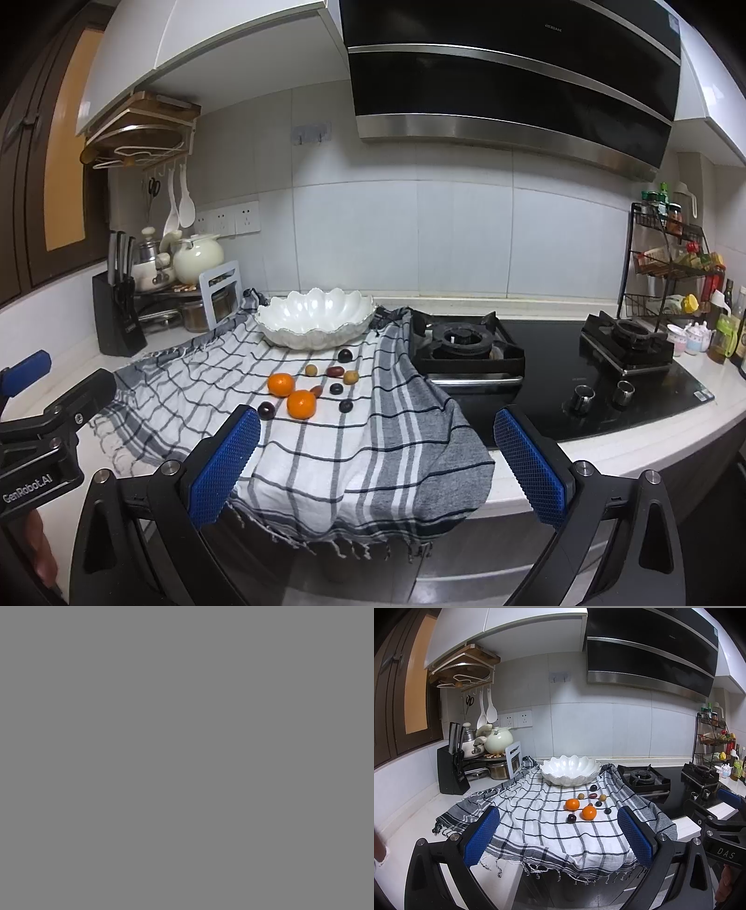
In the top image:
1. i need the depth for the gas burner at (467, 343)
(in centimetres) Answer in JSON.
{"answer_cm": 53.6}
2. Compute the depth of the spot at pixel (427, 180) in camera coordinates. (in centimetres) Answer in JSON.
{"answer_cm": 66.8}
3. What's the range from the camera to the spot at pixel (229, 165)? (in centimetres) Answer in JSON.
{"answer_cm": 68.5}
4. Give me the range from the camera to the spot at pixel (568, 485). (in centimetres) Answer in JSON.
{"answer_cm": 6.0}
5. Which has more distance from the camera: the spot at pixel (309, 508) or the spot at pixel (427, 403)? Answer in JSON.
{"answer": "spot at pixel (427, 403)"}
